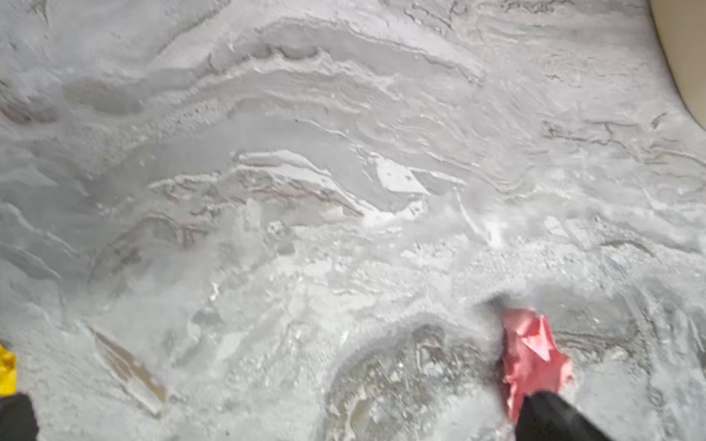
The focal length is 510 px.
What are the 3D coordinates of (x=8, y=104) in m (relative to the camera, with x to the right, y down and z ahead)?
(-0.200, -0.062, 0.262)

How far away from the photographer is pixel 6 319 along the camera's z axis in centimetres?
23.3

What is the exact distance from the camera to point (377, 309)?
0.983ft

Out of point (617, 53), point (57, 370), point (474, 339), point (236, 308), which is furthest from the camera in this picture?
point (617, 53)

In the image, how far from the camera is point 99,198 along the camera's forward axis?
0.27 m

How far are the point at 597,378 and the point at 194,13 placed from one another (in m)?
0.33

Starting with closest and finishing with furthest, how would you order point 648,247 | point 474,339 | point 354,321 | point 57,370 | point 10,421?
1. point 10,421
2. point 57,370
3. point 354,321
4. point 474,339
5. point 648,247

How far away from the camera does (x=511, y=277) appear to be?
336 millimetres

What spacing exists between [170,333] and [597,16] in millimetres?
426

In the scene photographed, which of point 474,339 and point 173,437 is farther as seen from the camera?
point 474,339

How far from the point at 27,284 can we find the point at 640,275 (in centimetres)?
37.1

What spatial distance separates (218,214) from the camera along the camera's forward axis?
0.28 metres

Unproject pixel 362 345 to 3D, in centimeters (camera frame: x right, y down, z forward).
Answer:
(0.2, 6.1, 29.0)

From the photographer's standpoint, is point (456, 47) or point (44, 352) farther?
point (456, 47)

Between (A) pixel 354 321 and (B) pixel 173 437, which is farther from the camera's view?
(A) pixel 354 321

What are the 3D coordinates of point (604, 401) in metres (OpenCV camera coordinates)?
(0.138, 0.092, 0.328)

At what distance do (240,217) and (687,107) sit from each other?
1.236ft

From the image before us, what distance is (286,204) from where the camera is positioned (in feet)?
0.99

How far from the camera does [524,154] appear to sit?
0.37 meters

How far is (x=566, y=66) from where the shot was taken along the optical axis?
0.42m

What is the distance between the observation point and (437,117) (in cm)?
36.0

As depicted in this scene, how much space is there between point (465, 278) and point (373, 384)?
0.08 m

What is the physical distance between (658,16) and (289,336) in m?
0.42
